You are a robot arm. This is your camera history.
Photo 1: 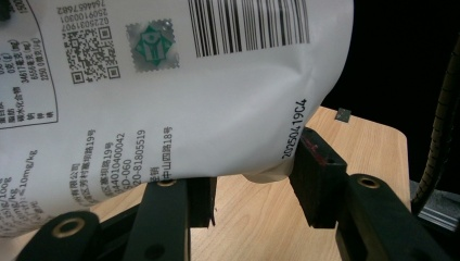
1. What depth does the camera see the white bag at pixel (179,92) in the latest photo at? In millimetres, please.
71 mm
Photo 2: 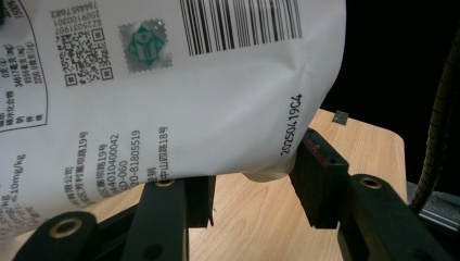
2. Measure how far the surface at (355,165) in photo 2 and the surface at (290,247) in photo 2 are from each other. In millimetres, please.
155 mm
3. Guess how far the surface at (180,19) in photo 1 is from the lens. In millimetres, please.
66 mm
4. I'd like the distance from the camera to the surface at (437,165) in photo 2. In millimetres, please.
192 mm
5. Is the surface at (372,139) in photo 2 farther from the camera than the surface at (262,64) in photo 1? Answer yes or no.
yes
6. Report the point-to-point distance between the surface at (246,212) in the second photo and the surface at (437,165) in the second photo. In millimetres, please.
165 mm
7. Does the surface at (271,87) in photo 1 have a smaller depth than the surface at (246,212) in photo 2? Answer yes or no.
yes
